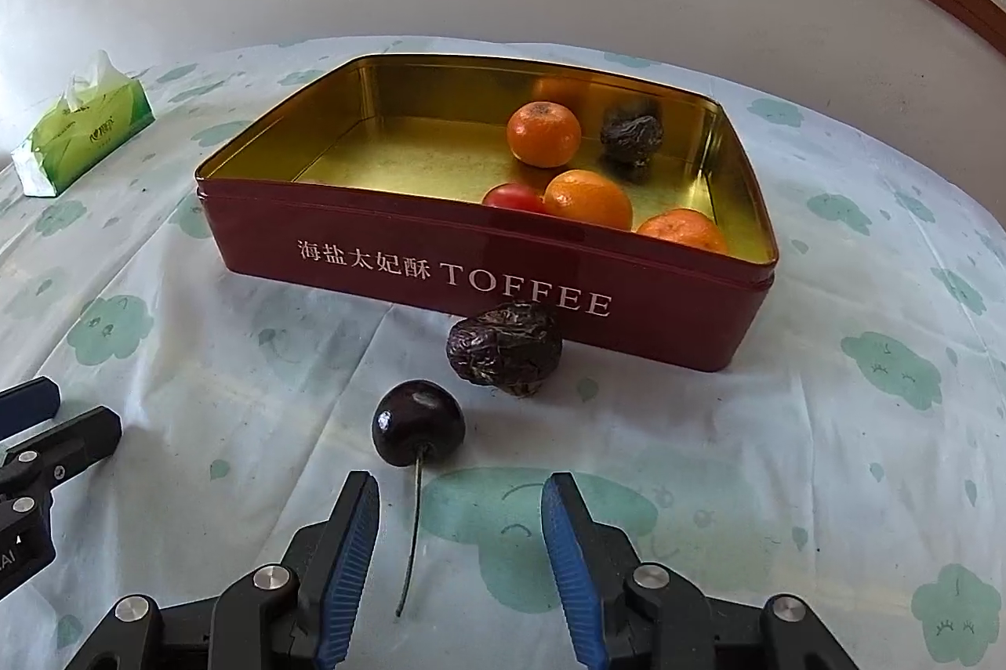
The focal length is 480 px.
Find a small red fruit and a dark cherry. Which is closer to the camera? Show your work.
Small red fruit: at (513, 197), depth ≈ 19.0 cm
Dark cherry: at (417, 432), depth ≈ 13.5 cm
Compare the depths: 13.5 < 19.0
Closer to the camera: dark cherry
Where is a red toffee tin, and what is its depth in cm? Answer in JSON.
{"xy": [384, 254], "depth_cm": 17.3}
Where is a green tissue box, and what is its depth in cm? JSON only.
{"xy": [86, 140], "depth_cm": 30.1}
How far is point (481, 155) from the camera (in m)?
0.27
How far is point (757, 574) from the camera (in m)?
0.12
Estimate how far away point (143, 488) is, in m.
0.14
